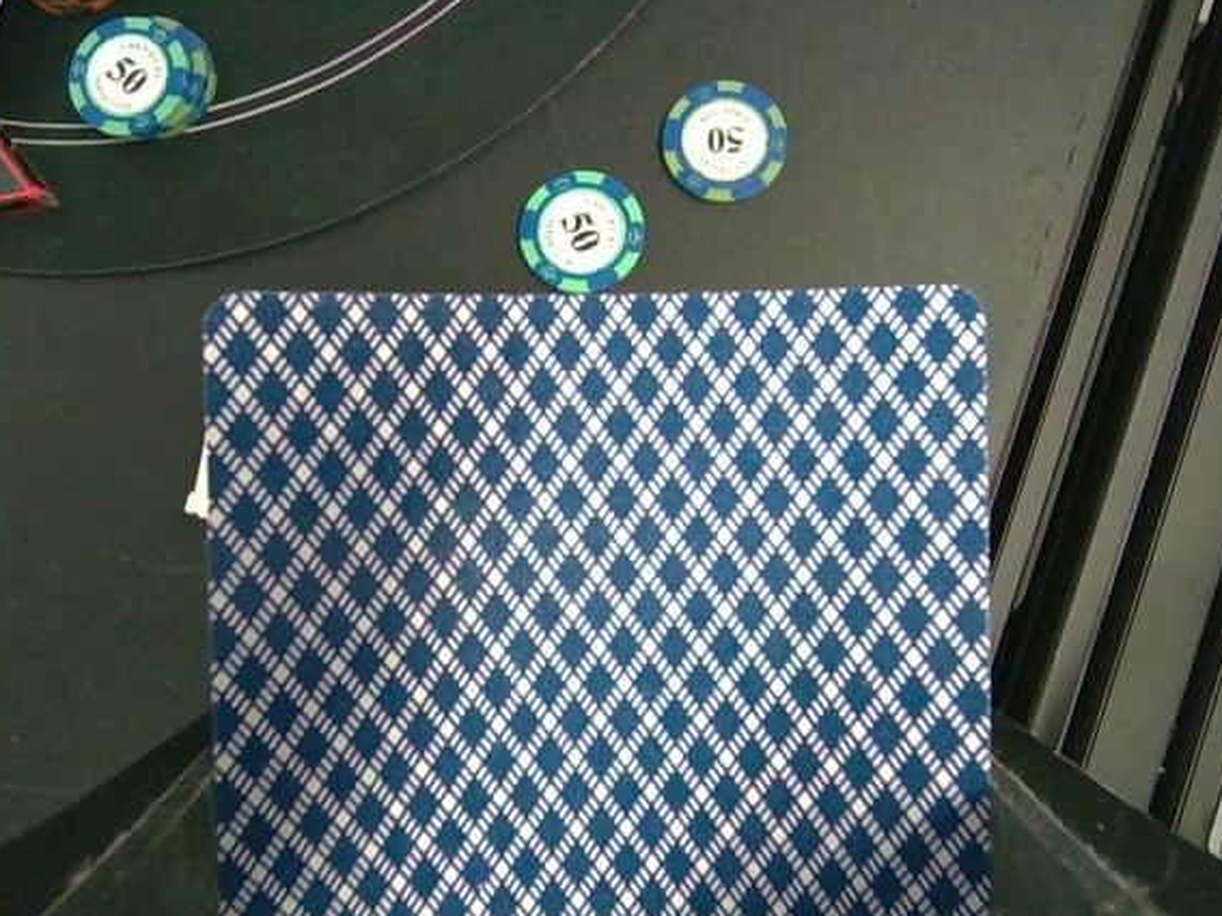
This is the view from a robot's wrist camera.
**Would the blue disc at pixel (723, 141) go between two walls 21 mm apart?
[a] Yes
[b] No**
[b]

